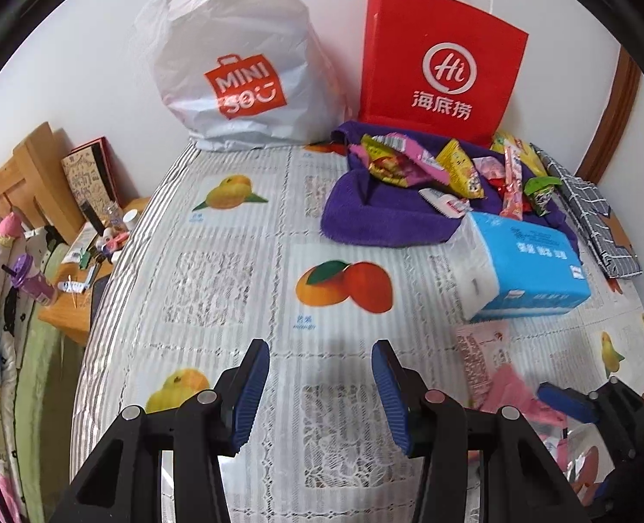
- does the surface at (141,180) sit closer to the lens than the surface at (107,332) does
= no
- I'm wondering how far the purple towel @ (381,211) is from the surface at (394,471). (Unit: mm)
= 209
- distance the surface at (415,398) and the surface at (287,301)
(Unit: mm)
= 154
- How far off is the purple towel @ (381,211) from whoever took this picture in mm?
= 231
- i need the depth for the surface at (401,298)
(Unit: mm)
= 221
